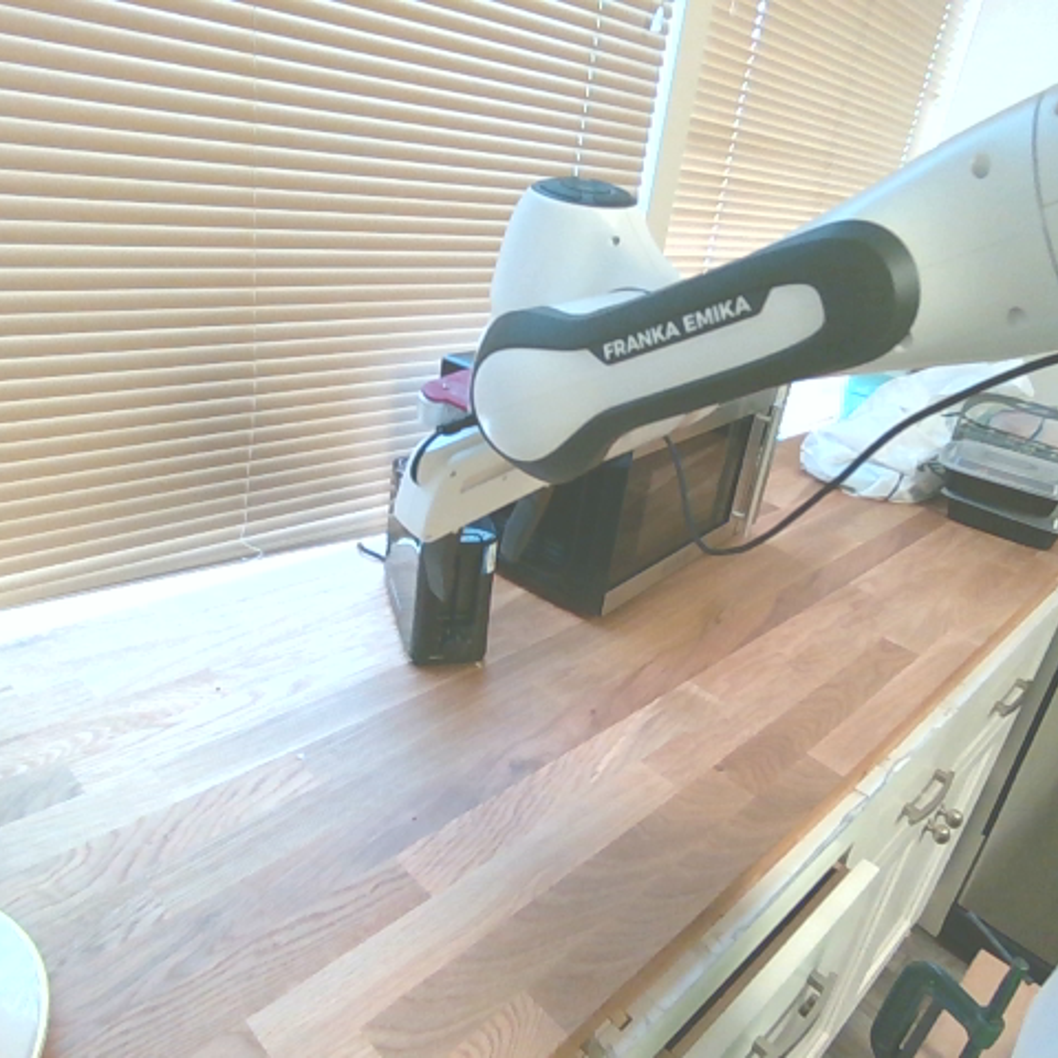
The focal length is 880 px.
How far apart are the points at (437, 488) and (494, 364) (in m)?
0.15
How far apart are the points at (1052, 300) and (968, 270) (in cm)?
3.6
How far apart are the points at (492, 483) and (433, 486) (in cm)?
6.2
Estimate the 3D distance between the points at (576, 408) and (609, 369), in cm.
3.0
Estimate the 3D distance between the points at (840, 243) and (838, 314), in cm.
2.9
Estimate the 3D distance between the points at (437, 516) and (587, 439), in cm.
19.4
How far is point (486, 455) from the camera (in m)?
0.63
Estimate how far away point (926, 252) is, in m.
0.37
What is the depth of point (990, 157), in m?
0.36
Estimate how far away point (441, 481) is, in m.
0.61
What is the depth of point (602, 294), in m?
0.56
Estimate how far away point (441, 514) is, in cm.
63.1
